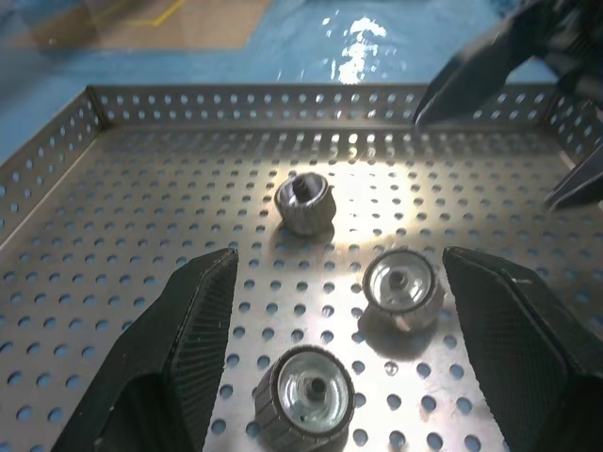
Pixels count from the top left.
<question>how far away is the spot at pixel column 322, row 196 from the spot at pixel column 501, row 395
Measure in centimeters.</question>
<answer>15.9 cm.</answer>
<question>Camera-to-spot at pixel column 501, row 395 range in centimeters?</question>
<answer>7.5 cm.</answer>
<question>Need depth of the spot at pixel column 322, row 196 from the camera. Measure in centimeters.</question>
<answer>22.1 cm.</answer>
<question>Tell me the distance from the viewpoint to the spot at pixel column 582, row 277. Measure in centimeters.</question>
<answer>20.2 cm.</answer>
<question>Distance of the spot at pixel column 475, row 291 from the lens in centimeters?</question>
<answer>8.6 cm.</answer>
